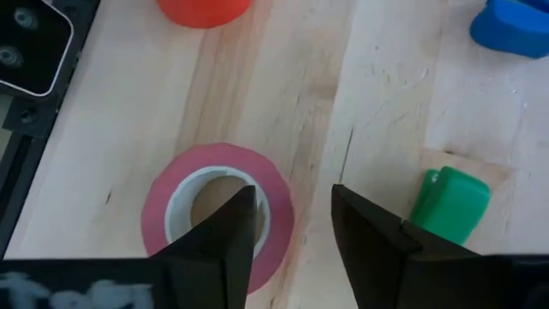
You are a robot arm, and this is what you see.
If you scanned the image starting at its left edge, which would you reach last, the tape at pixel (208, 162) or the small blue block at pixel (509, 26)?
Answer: the small blue block
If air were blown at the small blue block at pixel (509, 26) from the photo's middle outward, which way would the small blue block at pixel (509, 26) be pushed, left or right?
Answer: right
